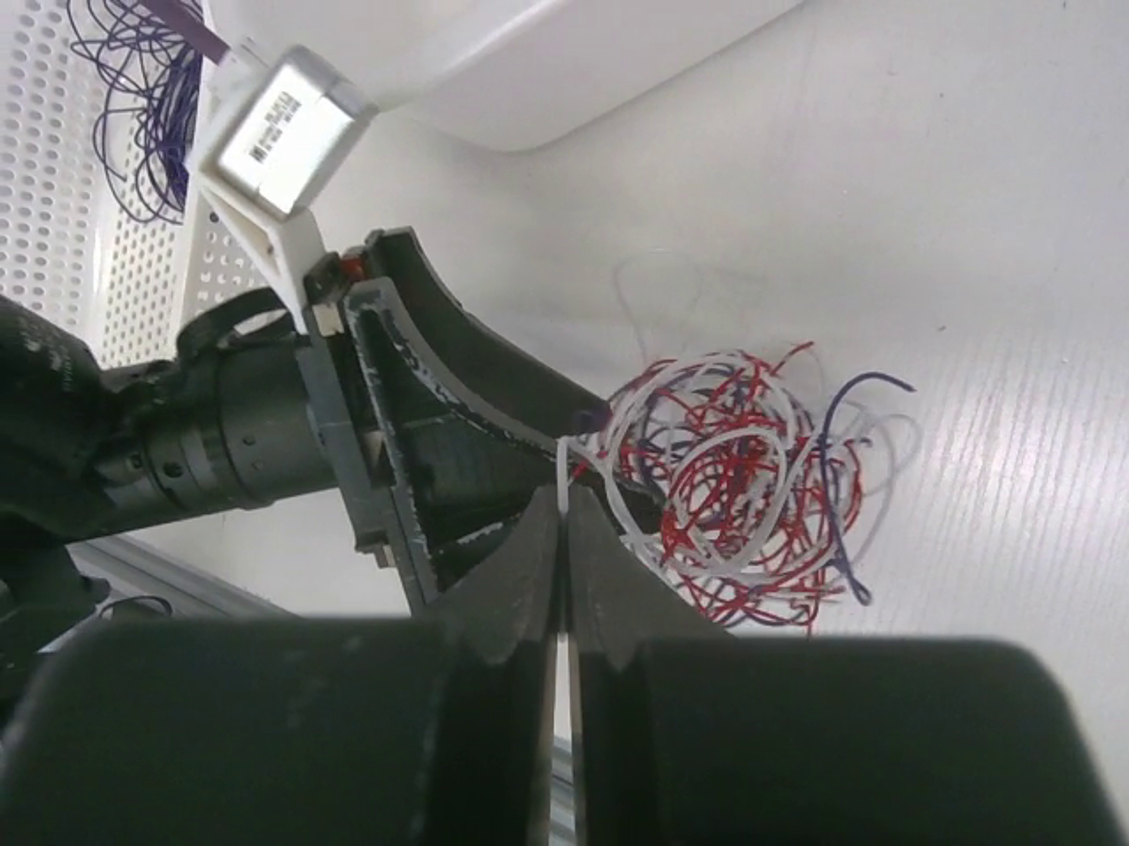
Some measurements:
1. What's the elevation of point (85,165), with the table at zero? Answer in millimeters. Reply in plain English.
Point (85,165) is 20 mm above the table.
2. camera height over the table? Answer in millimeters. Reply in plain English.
The camera is 346 mm above the table.
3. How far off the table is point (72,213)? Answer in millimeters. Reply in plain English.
Measured up from the table, point (72,213) is at 24 mm.
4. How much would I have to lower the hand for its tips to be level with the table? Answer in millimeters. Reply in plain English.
To bring its tips level with the table, the hand must descend 212 mm.
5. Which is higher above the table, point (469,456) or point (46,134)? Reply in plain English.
Of point (469,456) and point (46,134), point (469,456) is higher.
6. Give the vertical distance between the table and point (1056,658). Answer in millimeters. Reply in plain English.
Relative to the table, the height of point (1056,658) is 0 mm.
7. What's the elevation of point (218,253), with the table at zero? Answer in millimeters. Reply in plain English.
Measured up from the table, point (218,253) is at 63 mm.
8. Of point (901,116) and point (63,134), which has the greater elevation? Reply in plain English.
The one that's higher is point (63,134).
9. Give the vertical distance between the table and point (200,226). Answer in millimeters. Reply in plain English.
Point (200,226) is 80 mm above the table.
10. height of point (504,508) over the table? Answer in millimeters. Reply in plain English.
Relative to the table, the height of point (504,508) is 168 mm.
